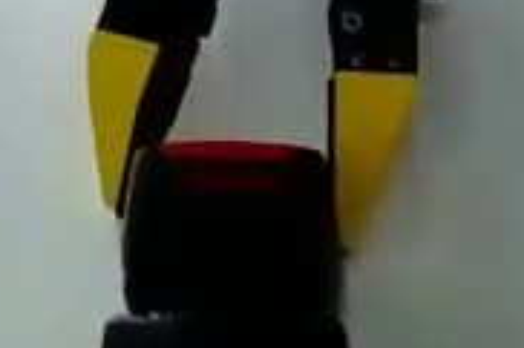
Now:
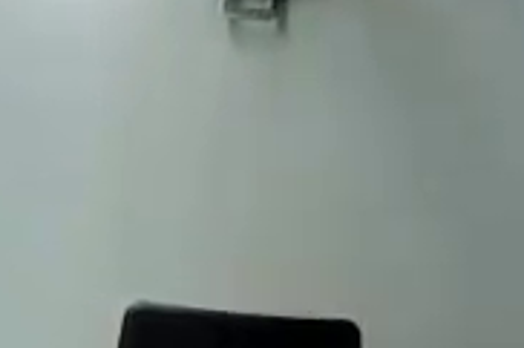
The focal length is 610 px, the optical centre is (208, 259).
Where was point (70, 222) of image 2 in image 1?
[56, 229]
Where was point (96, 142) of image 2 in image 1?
[78, 146]
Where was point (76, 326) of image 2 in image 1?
[66, 334]
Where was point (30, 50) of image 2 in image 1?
[8, 56]
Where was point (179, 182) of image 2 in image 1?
hidden
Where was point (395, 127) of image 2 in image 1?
hidden
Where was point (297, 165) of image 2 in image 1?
hidden
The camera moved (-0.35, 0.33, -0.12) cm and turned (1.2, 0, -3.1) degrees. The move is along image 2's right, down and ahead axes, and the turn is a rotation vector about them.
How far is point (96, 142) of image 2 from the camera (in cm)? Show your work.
Match in image 1: (78, 146)
Lens distortion: small
Corrected for the turn = (78, 146) rotated by (-1.2, 0, 3.1) degrees = (84, 152)
Disparity in x = 84 - 96 = -12 px
Pixels from centre = 84 - 208 = -124 px
Depth = (focal length * move right - pixels from centre * move ahead) / disparity = (610 * (-0.35) - (-124) * (-0.12)) / (-12) = (-213.5 - 14.88) / (-12) = -228.38 / (-12) = 19.0 cm
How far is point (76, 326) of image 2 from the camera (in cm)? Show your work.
Match in image 1: (66, 334)
Lens distortion: small
Corrected for the turn = (66, 334) rotated by (-1.2, 0, 3.1) degrees = (61, 339)
Disparity in x = 61 - 76 = -15 px
Pixels from centre = 61 - 208 = -147 px
Depth = (focal length * move right - pixels from centre * move ahead) / disparity = (610 * (-0.35) - (-147) * (-0.12)) / (-15) = (-213.5 - 17.64) / (-15) = -231.14 / (-15) = 15.4 cm
